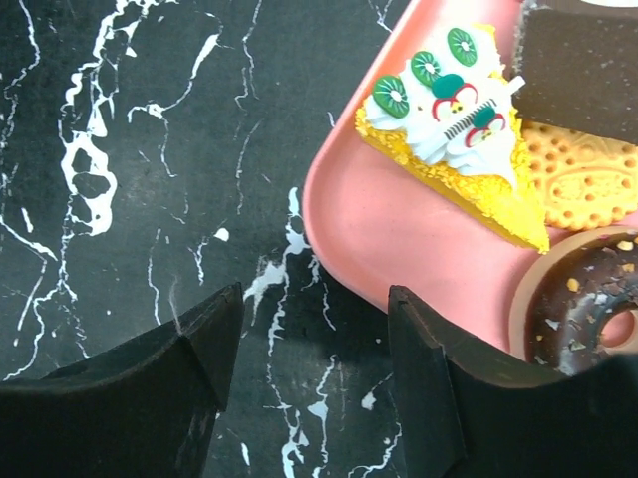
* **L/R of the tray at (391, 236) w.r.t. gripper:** right
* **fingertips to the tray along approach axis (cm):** 2.6
